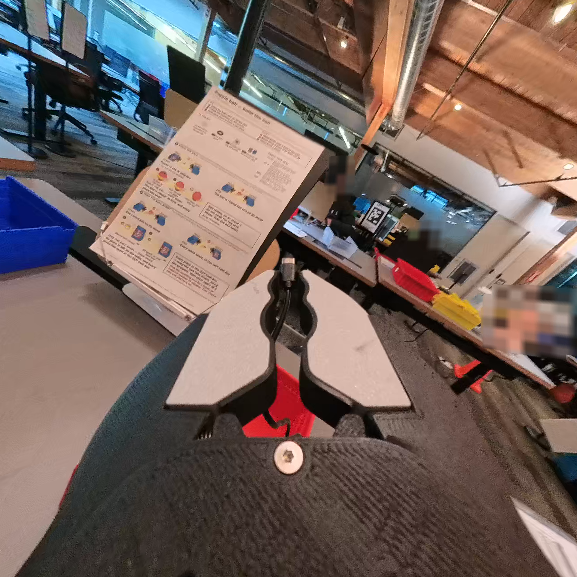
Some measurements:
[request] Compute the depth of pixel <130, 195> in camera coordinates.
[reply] Around 493mm.
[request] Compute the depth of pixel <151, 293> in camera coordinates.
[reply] Around 460mm.
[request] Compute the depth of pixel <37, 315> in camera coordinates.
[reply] Around 432mm.
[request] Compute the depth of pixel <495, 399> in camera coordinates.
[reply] Around 2811mm.
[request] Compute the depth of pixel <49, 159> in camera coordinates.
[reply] Around 2362mm.
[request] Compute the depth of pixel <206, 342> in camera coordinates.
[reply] Around 82mm.
